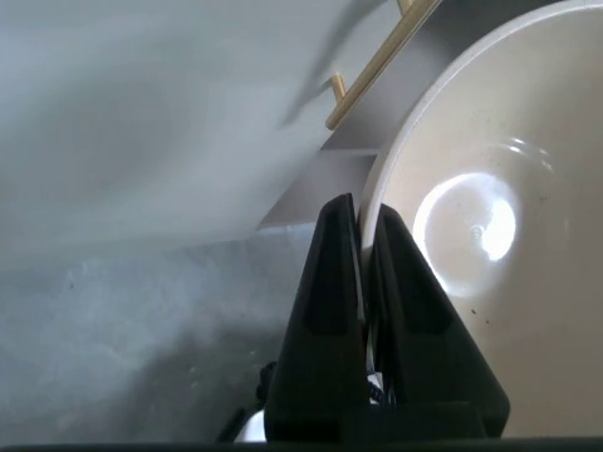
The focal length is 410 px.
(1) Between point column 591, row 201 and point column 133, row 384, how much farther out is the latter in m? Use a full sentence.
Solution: The distance from the camera to point column 133, row 384 exceeds that to point column 591, row 201 by 0.546 meters.
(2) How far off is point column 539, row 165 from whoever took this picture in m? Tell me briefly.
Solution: Point column 539, row 165 sits 0.160 meters from the camera.
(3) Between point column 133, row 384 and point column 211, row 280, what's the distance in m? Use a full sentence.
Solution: distance from point column 133, row 384 to point column 211, row 280 is roughly 0.221 meters
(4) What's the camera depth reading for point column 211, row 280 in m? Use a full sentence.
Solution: The camera is separated from point column 211, row 280 by 0.804 meters.
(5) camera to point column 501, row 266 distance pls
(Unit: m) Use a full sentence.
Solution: Point column 501, row 266 has a depth from the camera of 0.168 meters.
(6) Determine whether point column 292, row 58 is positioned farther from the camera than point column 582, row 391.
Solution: yep
